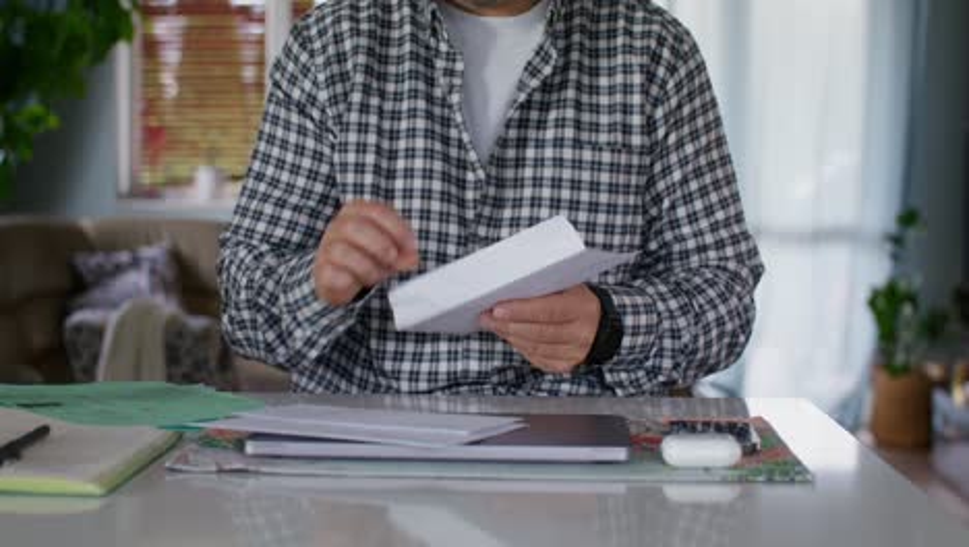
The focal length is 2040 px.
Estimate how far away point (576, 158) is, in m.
2.396
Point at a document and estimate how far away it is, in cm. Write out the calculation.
Pixel: (369, 425)
Endpoints: (199, 425), (522, 425)
Apparent span = 522 - 199 = 323 px
True span ≈ 28.6 cm
Depth = focal length * true span / apparent span = 2040 * 28.6 / 323 = 180.6 cm
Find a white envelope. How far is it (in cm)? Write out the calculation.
Pixel: (500, 278)
Endpoints: (394, 313), (634, 253)
Apparent span = sqrt((634 - 394)^2 + (313 - 253)^2) = 247 px
True span ≈ 22.1 cm
Depth = focal length * true span / apparent span = 2040 * 22.1 / 247 = 182.5 cm
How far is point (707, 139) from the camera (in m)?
2.419
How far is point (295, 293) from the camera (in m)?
2.169
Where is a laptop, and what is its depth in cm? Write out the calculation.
Pixel: (493, 448)
Endpoints: (245, 448), (626, 440)
Apparent span = sqrt((626 - 245)^2 + (448 - 440)^2) = 381 px
True span ≈ 33.1 cm
Depth = focal length * true span / apparent span = 2040 * 33.1 / 381 = 177.2 cm
